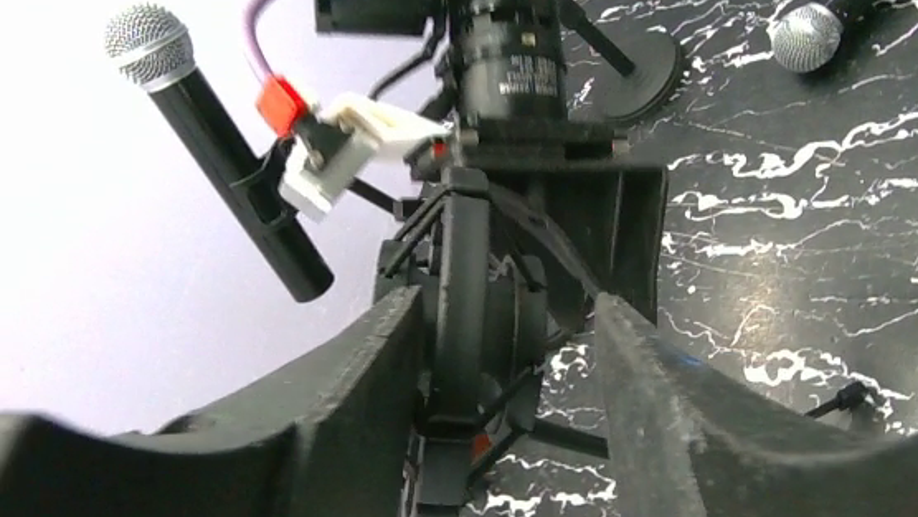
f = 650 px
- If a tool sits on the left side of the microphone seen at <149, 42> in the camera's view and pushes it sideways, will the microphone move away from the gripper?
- no
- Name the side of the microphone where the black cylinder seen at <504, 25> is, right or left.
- right
